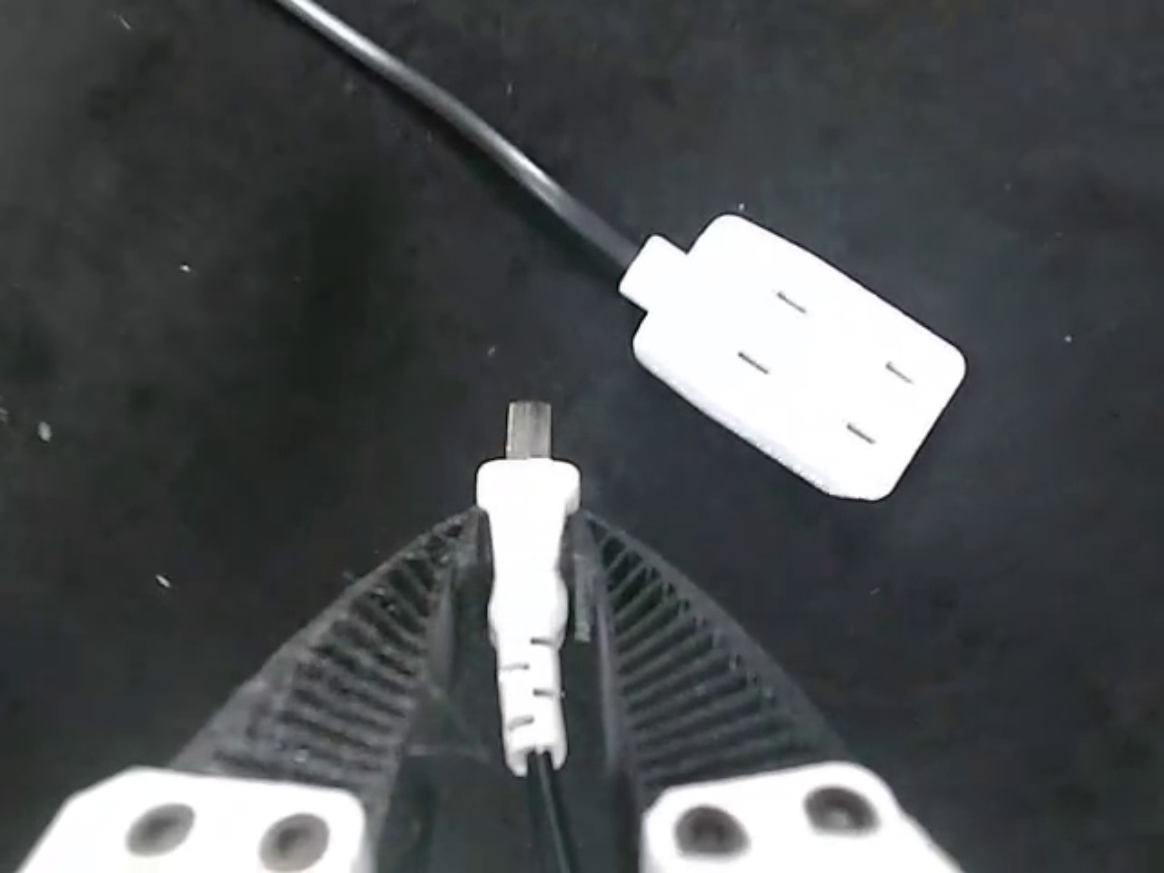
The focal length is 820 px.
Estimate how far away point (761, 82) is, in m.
0.154
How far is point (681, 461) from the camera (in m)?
0.156
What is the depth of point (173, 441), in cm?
15.8
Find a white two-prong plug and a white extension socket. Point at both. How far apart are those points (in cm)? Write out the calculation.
White two-prong plug: at (524, 555), depth ≈ 12.4 cm
White extension socket: at (801, 355), depth ≈ 13.5 cm
Difference in the image plane ≈ 5.4 cm
Depth difference = 13.5 − 12.4 = 1.1 cm
Total distance = √(difference in the image plane² + depth difference²) = √(5.4² + 1.1²) = 5.5 cm
